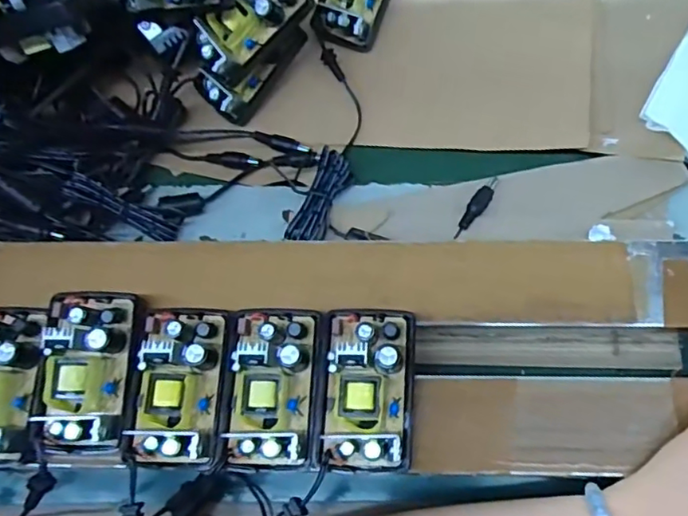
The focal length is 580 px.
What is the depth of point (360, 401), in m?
0.280
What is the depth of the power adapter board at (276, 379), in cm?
29.1
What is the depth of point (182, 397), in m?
0.280
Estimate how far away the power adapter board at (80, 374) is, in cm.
29.4
